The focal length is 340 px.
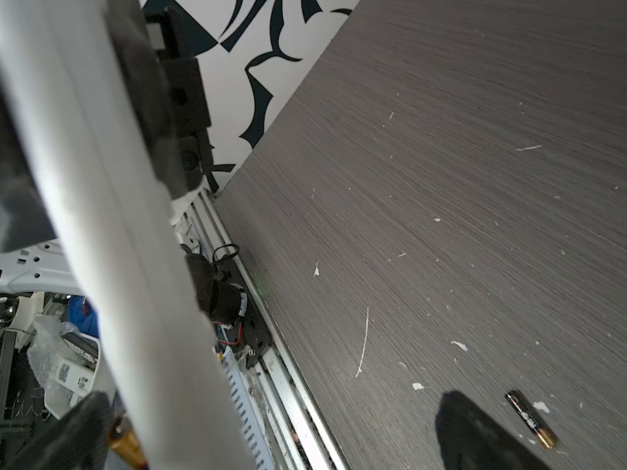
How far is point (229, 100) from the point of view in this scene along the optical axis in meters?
0.693

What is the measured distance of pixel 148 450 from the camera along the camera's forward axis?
65mm

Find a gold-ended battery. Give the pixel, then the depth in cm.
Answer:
[532, 419], 32.7 cm

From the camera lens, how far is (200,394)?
65 mm

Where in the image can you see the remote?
[105, 200]

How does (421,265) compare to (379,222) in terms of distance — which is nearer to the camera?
(421,265)

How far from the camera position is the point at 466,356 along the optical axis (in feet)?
1.224

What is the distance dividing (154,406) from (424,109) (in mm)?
507

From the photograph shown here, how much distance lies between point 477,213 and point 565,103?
0.139 metres

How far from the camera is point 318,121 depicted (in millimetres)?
614

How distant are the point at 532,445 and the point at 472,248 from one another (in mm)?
172

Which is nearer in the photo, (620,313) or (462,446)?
(462,446)

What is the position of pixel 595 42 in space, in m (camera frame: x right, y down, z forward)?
(0.301, -0.196, 0.392)

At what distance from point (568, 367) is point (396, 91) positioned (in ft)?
1.264

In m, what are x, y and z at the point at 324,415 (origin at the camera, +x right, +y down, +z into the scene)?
(0.010, 0.208, 0.440)

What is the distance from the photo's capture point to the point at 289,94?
0.755 meters

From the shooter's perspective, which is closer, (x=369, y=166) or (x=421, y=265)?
(x=421, y=265)

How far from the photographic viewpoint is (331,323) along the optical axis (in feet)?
1.558

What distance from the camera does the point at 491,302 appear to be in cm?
37.6
